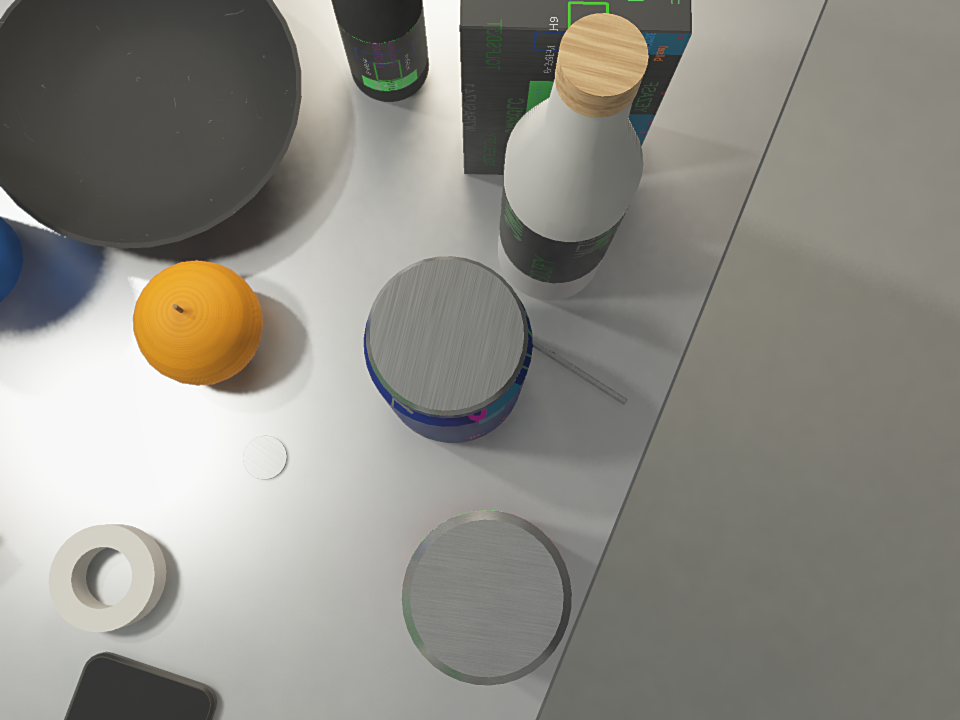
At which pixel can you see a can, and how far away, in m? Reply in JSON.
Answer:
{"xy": [486, 597], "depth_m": 0.398}

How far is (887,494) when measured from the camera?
1294mm

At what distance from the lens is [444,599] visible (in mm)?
398

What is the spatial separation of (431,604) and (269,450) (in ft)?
0.532

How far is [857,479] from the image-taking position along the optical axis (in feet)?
4.257

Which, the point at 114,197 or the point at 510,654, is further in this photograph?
the point at 114,197

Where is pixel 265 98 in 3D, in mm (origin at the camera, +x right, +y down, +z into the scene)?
(-125, -152, 538)

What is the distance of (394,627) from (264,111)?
302 mm

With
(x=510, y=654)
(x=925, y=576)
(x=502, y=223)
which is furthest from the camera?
(x=925, y=576)

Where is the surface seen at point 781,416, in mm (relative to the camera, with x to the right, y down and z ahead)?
(427, 80, 1312)

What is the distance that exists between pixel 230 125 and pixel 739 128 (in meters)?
0.302

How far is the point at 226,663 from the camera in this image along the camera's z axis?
49.9cm

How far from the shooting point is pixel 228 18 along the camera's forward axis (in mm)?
541

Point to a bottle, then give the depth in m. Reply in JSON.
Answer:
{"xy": [573, 162], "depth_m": 0.363}

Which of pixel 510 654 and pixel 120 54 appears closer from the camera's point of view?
pixel 510 654

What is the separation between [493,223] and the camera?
541 mm

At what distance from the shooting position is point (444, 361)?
1.329ft

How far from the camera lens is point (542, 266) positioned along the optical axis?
46.6 cm

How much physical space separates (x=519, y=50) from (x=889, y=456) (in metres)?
1.096
